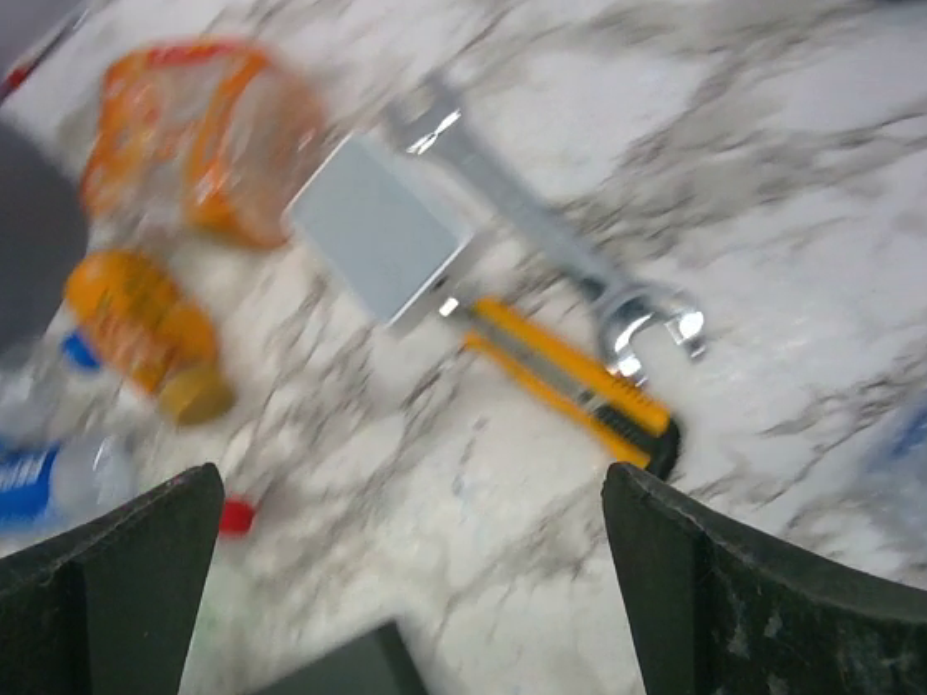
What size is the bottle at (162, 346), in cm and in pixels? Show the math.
True size ~ 12.1 cm
Edge pixels: (80, 264), (227, 411)
Size in the image = sqrt((227 - 80)**2 + (411 - 264)**2) = 208 px
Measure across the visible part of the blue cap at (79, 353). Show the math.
True size ~ 2.6 cm
Edge pixels: (67, 337), (92, 370)
Size in the image = sqrt((92 - 67)**2 + (370 - 337)**2) = 41 px
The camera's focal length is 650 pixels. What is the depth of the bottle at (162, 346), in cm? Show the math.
Distance from the camera = focal length * true size / size in the image = 650 * 12.1 / 208 = 37.8 cm
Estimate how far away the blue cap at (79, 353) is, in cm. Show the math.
Distance from the camera = focal length * true size / size in the image = 650 * 2.6 / 41 = 41.2 cm
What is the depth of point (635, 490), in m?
0.13
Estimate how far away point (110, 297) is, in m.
0.37
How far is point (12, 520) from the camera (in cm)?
39.4
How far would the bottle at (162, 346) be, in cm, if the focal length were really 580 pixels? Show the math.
Distance from the camera = focal length * true size / size in the image = 580 * 12.1 / 208 = 33.7 cm
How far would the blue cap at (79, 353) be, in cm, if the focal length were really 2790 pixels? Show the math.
Distance from the camera = focal length * true size / size in the image = 2790 * 2.6 / 41 = 176.9 cm
